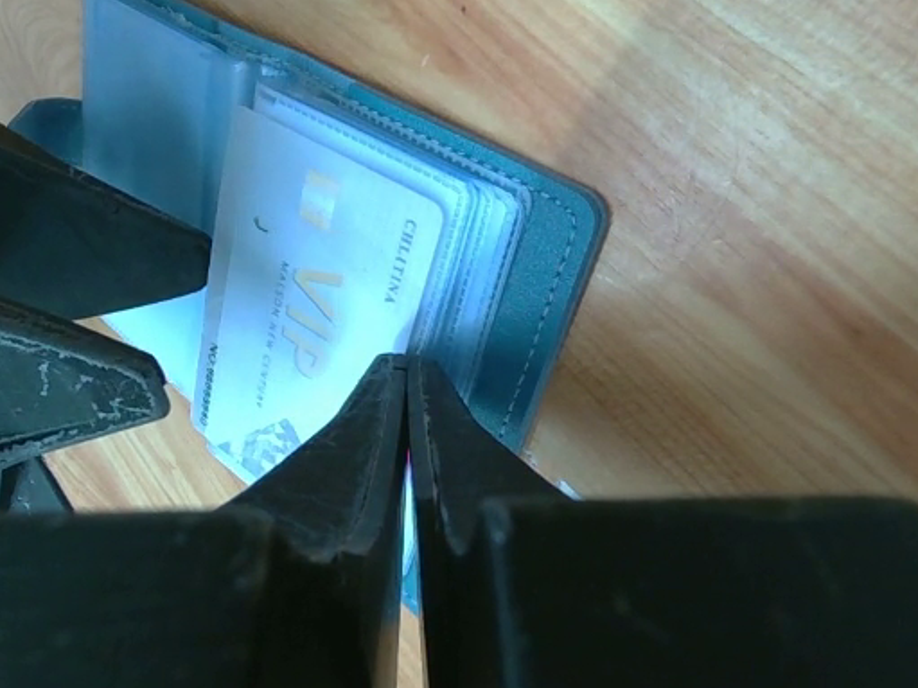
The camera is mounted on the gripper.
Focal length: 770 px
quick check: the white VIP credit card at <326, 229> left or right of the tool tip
left
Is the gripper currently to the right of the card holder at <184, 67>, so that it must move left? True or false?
True.
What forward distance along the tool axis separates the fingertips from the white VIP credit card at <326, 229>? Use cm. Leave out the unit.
2.4
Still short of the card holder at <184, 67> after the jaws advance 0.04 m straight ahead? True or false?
True.
